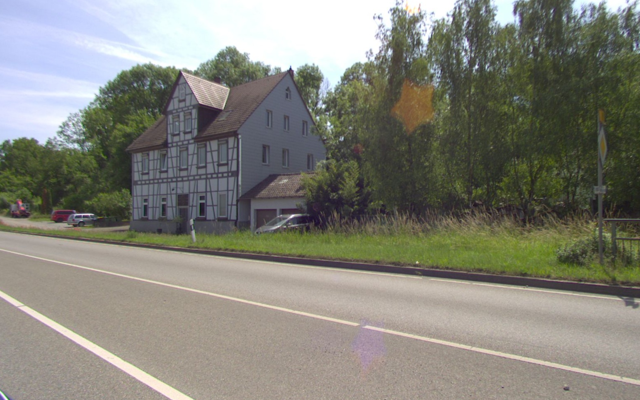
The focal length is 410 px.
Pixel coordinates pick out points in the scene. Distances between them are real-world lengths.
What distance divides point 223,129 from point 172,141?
7225 mm

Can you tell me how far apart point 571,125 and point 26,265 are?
70.2 ft

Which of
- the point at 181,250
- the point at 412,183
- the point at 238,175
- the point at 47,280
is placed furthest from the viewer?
the point at 238,175

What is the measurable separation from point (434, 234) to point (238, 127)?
24806mm

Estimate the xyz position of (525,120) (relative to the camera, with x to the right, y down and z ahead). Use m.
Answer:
(10.00, -3.78, 19.69)

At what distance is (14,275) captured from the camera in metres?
10.3

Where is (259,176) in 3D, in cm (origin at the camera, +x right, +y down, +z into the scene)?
(-500, -189, 3490)

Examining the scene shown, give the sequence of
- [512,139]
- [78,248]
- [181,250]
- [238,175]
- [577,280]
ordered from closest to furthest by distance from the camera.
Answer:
[577,280]
[181,250]
[78,248]
[512,139]
[238,175]

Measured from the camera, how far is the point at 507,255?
29.5 feet

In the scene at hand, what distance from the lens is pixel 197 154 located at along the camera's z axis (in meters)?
36.8

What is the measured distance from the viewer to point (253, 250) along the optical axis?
13335 mm

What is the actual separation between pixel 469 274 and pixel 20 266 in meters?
12.3

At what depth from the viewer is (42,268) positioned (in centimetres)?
1151

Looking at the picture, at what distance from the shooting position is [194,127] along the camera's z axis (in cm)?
3706

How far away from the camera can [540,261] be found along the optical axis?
8225mm

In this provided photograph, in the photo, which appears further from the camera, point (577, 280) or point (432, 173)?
point (432, 173)

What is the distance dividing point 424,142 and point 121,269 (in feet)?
45.0

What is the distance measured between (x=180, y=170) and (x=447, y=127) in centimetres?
2605

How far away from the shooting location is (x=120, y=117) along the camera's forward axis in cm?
7580

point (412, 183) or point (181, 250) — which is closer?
point (181, 250)

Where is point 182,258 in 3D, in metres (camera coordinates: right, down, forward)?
(-4.54, 1.87, 13.97)

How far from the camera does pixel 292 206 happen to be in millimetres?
29928

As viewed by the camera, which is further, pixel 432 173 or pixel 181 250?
pixel 432 173
